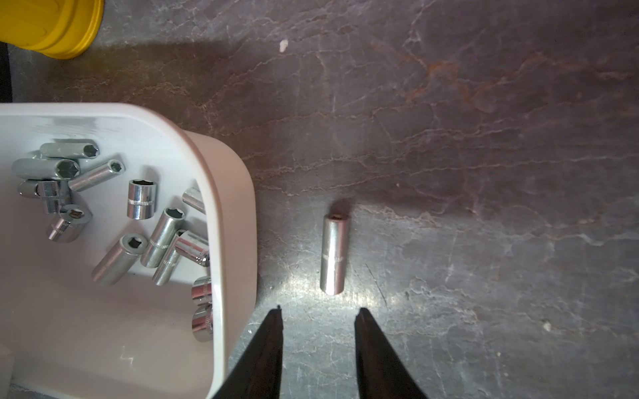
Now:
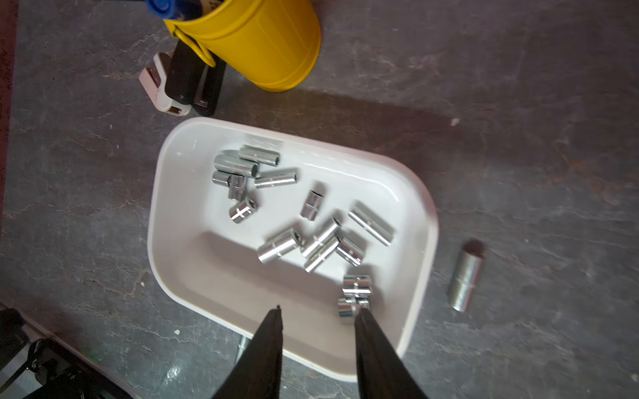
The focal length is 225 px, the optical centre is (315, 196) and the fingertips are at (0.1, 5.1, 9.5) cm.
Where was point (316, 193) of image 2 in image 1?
[143, 182]
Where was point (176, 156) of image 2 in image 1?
out of view
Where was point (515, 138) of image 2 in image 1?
[358, 50]
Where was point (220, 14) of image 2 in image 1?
out of view
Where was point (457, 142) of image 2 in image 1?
[292, 72]
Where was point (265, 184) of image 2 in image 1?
[81, 183]
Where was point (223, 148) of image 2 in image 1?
[27, 149]
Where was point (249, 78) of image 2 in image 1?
[21, 46]
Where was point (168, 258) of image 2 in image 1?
out of view
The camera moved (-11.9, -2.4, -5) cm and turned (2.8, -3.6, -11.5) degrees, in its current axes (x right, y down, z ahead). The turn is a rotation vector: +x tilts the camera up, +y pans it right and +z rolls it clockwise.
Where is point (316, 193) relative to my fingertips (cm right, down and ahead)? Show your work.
In image 1: (143, 182)
Lens distortion: small
With the camera's turn undone = (143, 182) rotated by (-2.8, 3.6, 11.5) degrees = (170, 162)
Shift in x = 170 − 316 = -146 px
Pixels from centre = 170 − 315 = -145 px
Depth = (focal length × move right − pixels from centre × move ahead) / shift = (225 × (-11.9) − (-145) × (-5)) / (-146) = (-2677.5 − 725) / (-146) = -3402.5 / (-146) = 23.3 cm
Right of the camera = (x − centre x) × depth / focal length = (316 − 315) × 23.3 / 225 = 0.1 cm
Down from the camera = (y − centre y) × depth / focal length = (193 − 196) × 23.3 / 225 = -0.3 cm
Offset = (right, down, depth) − fingertips = (0.1, -0.3, 23.3) − (0.1, 5.1, 9.5) = (0.0, -5.4, 13.8) cm
Would closing now pinch that exact spot? no
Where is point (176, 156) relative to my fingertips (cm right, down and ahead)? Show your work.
In image 1: out of view, so can't triangulate
Estimated depth ≈ 22.9 cm
Right of the camera ≈ -14.1 cm
Down from the camera ≈ -3.8 cm
Offset = (right, down, depth) − fingertips = (-14.1, -3.8, 22.9) − (0.1, 5.1, 9.5) = (-14.2, -8.9, 13.4) cm
Would closing now pinch that exact spot? no
